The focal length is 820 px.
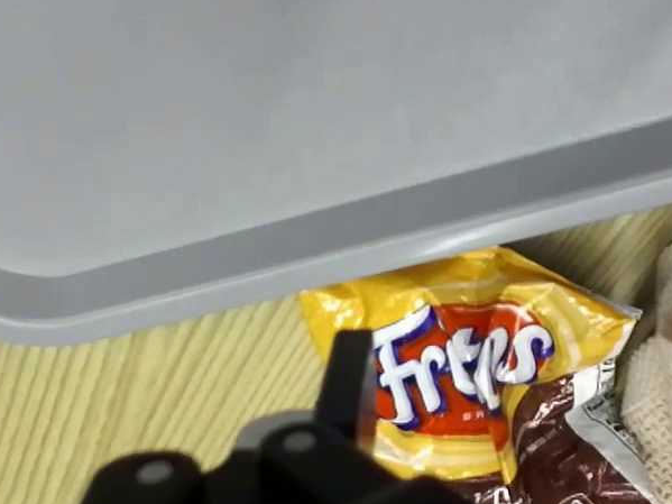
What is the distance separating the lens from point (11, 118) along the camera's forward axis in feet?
0.89

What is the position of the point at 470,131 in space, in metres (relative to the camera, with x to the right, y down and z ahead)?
(0.041, -0.036, 0.246)

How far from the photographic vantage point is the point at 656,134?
9.14 inches

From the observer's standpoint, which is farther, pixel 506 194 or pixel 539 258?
pixel 539 258

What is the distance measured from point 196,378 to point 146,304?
0.174 ft

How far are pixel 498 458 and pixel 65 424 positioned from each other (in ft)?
0.60

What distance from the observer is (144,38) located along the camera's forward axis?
9.71 inches

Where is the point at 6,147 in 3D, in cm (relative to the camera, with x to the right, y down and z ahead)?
(-10.3, -3.3, 27.6)

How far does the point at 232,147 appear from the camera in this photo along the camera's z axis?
262 mm

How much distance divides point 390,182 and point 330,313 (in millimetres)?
53

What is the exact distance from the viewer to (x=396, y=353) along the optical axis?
278mm

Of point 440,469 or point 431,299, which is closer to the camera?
point 431,299

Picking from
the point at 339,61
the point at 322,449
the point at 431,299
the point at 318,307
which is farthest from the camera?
the point at 318,307

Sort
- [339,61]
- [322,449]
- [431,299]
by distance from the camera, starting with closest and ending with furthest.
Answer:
[322,449], [339,61], [431,299]

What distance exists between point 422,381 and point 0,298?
149mm

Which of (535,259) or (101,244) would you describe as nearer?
(535,259)

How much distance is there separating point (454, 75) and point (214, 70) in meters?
0.07

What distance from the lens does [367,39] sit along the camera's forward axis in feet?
0.77

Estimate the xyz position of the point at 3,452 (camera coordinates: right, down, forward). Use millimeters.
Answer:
(-140, 86, 369)

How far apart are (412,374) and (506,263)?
2.08 inches

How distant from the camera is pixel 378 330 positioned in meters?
0.28

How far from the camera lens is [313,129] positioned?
0.25 m

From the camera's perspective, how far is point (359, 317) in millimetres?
278
